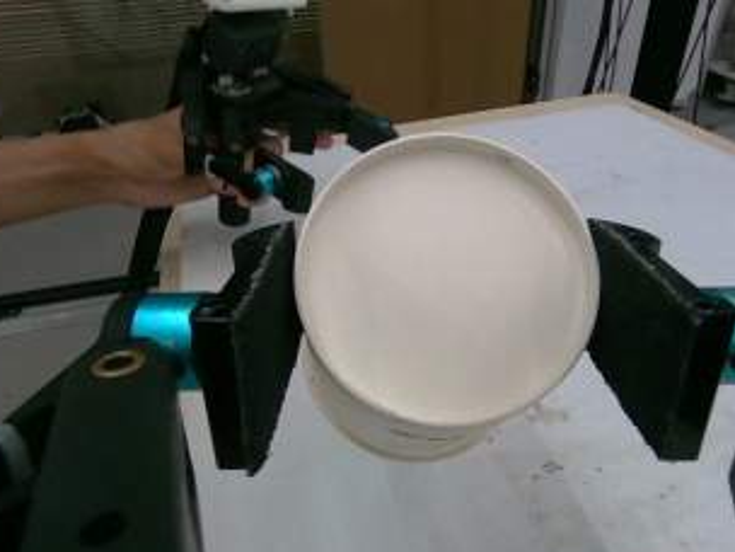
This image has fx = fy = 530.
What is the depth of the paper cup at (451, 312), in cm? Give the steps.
Physical size ≈ 5.6 cm
Edge pixels: (352, 166), (518, 410)
Size in the image = √((518 - 352)² + (410 - 166)²) = 295 px
Depth = focal length · physical size / size in the image = 530 · 5.6 / 295 = 10.1 cm
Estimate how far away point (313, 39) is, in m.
1.773
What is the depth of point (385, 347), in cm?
9.7
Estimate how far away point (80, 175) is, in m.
0.343
